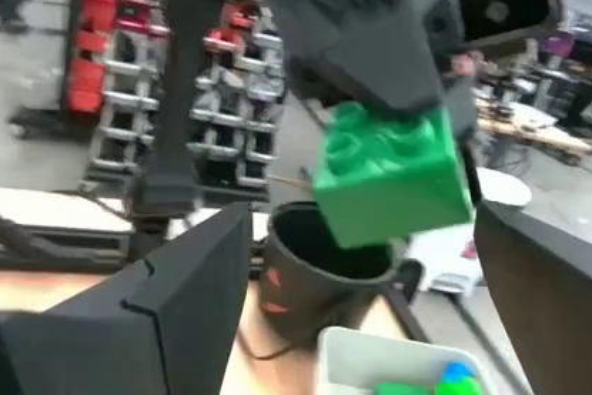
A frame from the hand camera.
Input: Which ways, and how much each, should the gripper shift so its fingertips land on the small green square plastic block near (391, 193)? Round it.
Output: 1 cm to the right, then 1 cm up, then 1 cm back.
